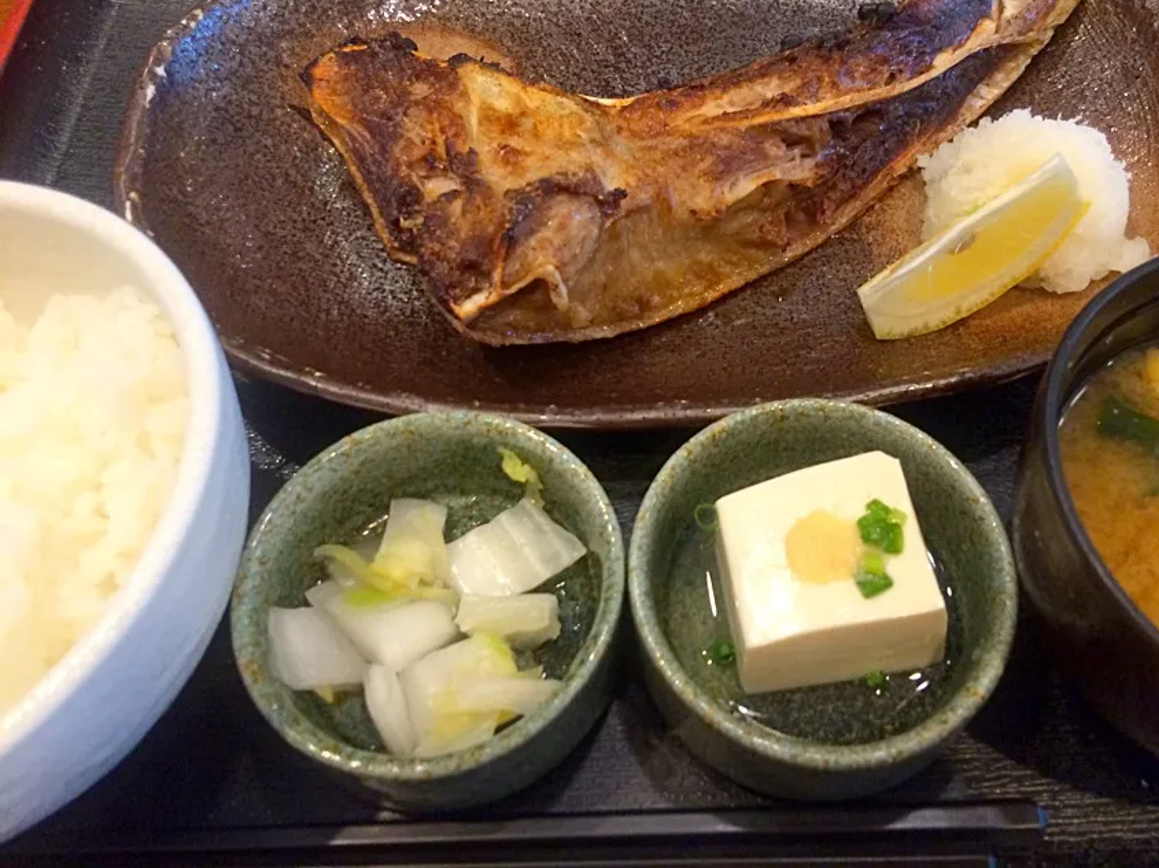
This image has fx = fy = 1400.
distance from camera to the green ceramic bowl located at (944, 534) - 29.5 cm
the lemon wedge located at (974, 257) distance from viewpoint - 34.9 cm
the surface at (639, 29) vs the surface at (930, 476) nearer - The surface at (930, 476)
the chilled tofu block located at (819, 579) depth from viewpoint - 27.3 cm
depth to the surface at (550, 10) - 41.8 cm
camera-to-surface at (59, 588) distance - 26.6 cm
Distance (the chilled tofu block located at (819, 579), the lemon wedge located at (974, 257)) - 11.3 cm
